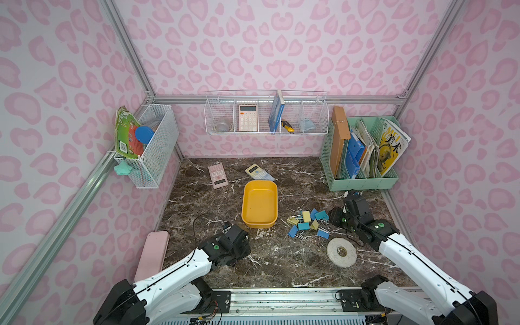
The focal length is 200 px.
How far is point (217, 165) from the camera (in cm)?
118.3
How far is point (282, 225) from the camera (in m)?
0.950
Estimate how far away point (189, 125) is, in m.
1.105
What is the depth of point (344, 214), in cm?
72.7
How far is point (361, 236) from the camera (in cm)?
58.7
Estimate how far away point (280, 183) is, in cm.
110.6
